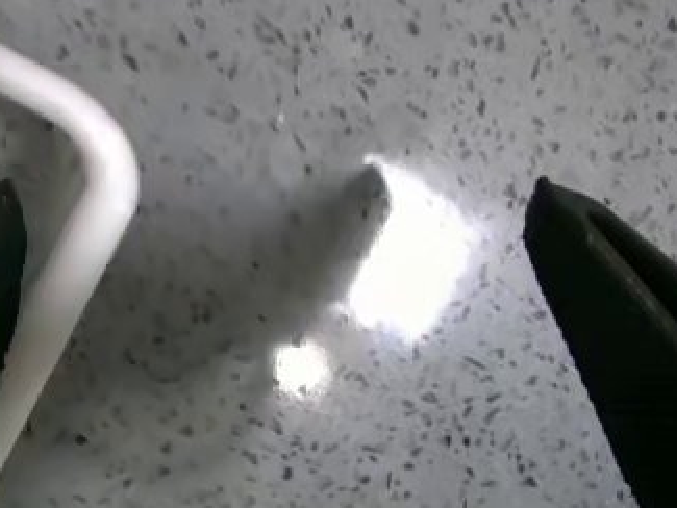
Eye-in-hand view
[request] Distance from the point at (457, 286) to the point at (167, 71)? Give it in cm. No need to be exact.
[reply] 9 centimeters
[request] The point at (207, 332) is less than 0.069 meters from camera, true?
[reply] no
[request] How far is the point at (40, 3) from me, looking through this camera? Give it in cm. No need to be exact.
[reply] 13 centimeters
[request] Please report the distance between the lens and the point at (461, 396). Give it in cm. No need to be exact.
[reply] 18 centimeters
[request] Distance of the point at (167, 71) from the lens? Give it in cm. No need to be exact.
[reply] 14 centimeters
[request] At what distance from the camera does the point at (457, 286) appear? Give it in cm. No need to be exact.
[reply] 17 centimeters
